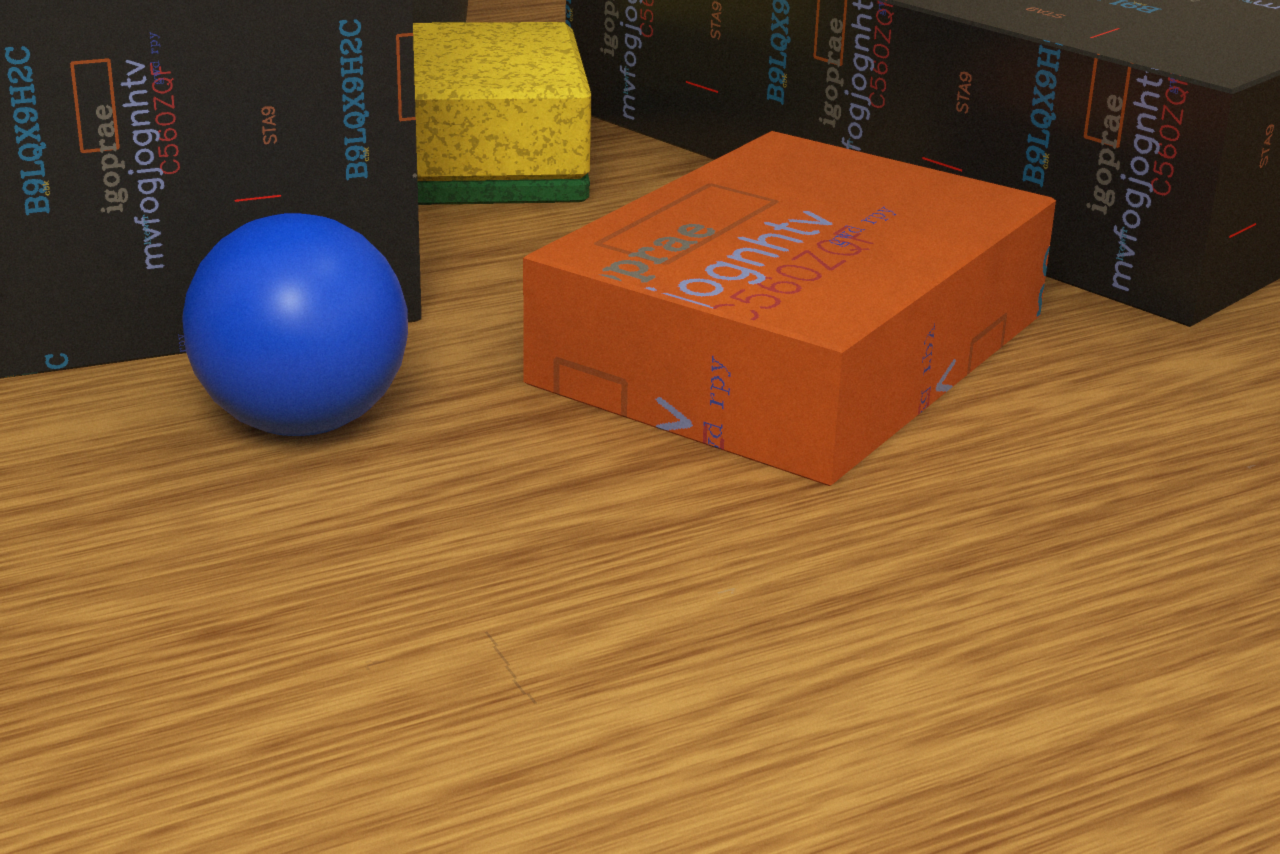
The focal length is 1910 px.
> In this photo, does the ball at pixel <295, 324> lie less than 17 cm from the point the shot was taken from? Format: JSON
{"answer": false}
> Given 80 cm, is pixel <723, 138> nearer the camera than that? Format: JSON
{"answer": true}
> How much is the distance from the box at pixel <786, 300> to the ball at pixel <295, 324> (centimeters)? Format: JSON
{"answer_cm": 9}
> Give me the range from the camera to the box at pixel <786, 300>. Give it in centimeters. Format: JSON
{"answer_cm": 37}
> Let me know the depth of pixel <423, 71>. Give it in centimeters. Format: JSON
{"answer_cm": 49}
